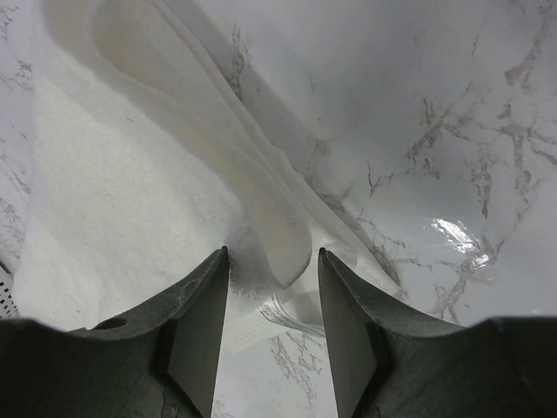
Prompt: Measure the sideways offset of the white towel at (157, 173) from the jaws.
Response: The left-right offset of the white towel at (157, 173) with respect to the end effector is 2.4 inches left.

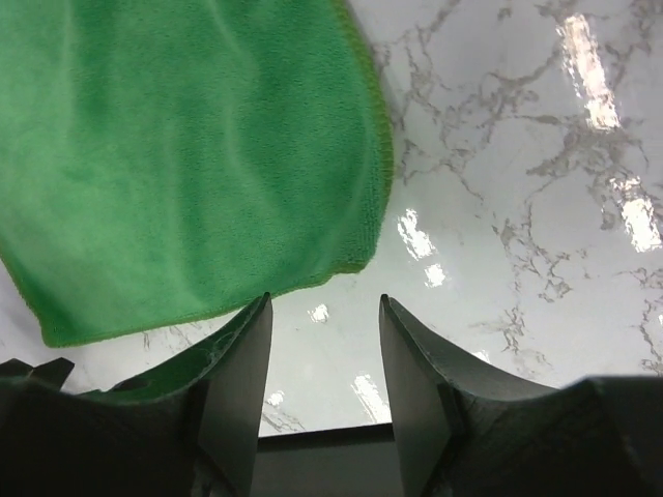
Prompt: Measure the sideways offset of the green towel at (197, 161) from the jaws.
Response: The left-right offset of the green towel at (197, 161) with respect to the end effector is 2.5 inches left.

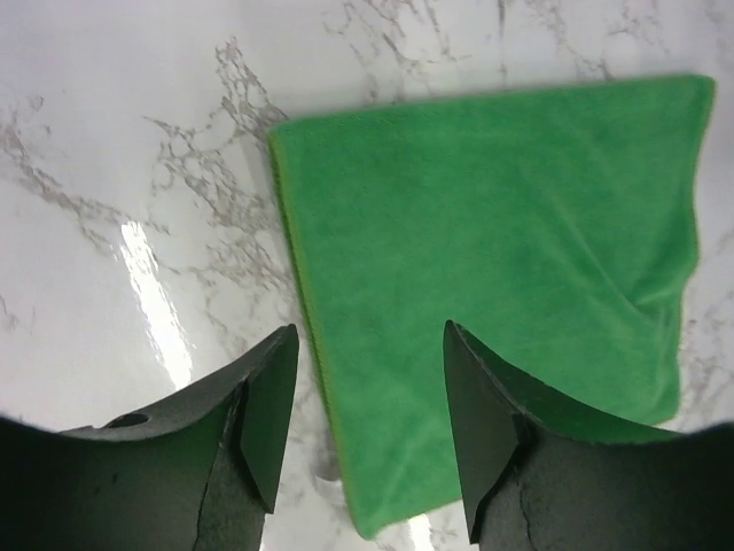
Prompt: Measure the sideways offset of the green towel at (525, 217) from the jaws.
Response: The left-right offset of the green towel at (525, 217) with respect to the end effector is 3.9 inches right.

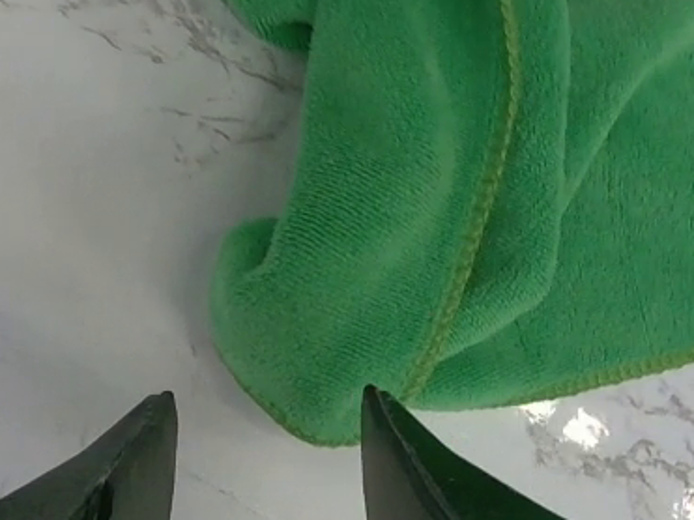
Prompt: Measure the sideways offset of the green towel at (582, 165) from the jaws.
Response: The left-right offset of the green towel at (582, 165) with respect to the end effector is 3.2 inches right.

